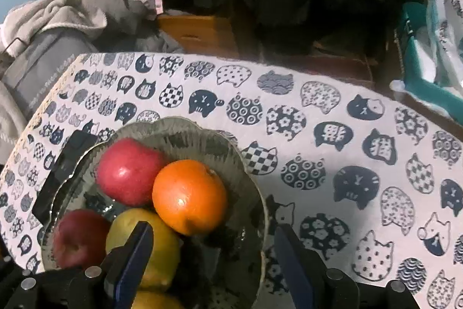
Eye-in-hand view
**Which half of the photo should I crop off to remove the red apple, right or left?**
left

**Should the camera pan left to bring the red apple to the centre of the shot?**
yes

